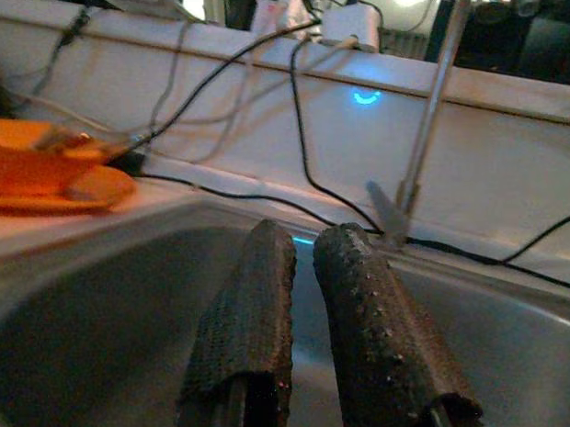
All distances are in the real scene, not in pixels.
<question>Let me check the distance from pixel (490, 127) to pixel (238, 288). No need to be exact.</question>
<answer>About 49 cm.</answer>
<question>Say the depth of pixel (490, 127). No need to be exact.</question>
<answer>Estimated at 46 cm.</answer>
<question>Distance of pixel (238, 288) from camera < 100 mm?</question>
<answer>yes</answer>
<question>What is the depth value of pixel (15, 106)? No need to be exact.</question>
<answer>About 63 cm.</answer>
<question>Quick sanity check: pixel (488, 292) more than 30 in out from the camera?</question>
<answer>no</answer>
